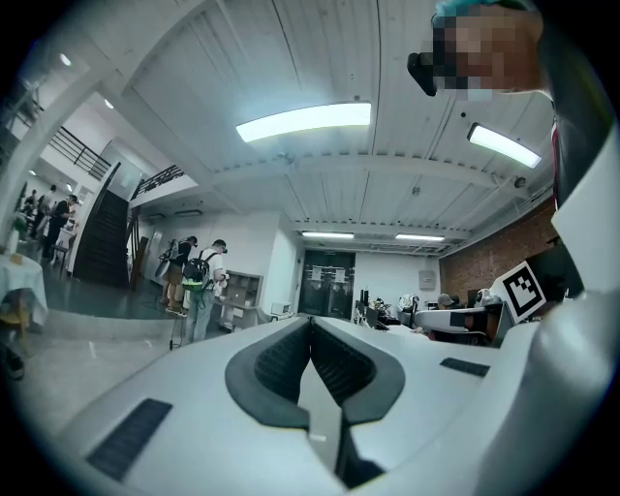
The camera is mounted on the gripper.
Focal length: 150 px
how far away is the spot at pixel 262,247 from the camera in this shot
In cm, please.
318.8
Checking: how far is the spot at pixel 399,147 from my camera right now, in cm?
154.5
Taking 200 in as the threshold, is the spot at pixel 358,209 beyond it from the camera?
No
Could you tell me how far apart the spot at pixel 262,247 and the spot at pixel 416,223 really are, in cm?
387.5
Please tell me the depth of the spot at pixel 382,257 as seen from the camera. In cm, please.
509.5
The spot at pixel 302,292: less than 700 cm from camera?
Yes
